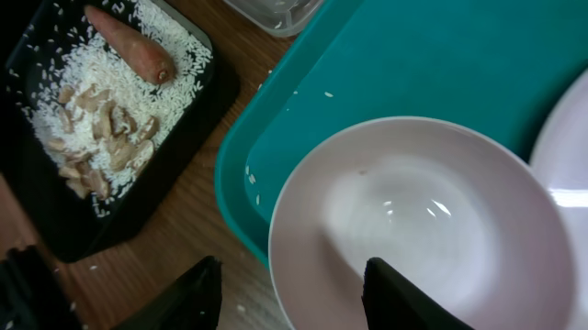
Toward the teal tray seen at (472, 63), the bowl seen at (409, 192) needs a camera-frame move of 34 millimetres to the right, 72 millimetres up and 3 millimetres back.
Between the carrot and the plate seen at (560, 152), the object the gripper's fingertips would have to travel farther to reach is the carrot.
